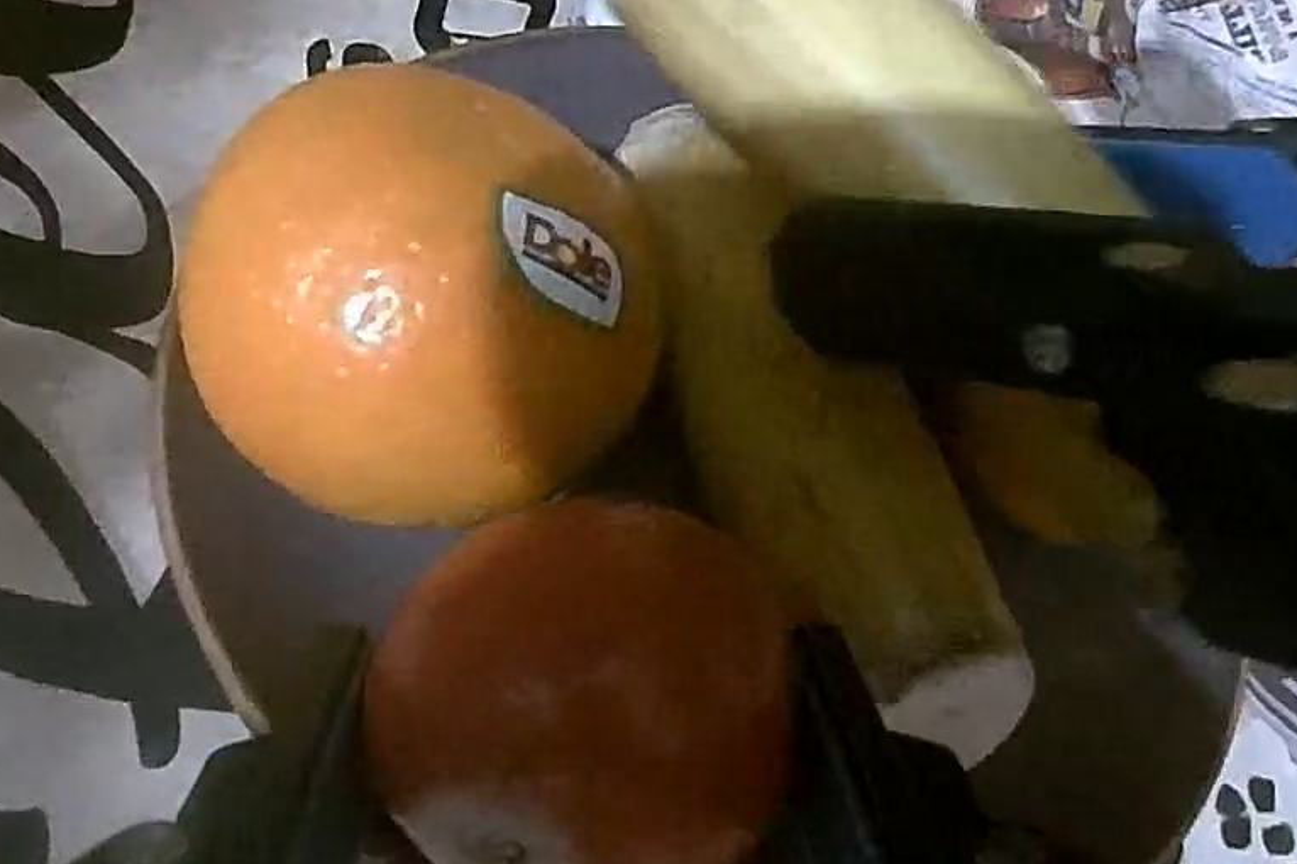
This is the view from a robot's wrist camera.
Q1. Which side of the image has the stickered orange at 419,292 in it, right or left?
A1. Left

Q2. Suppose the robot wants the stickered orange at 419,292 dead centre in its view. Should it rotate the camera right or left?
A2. Left

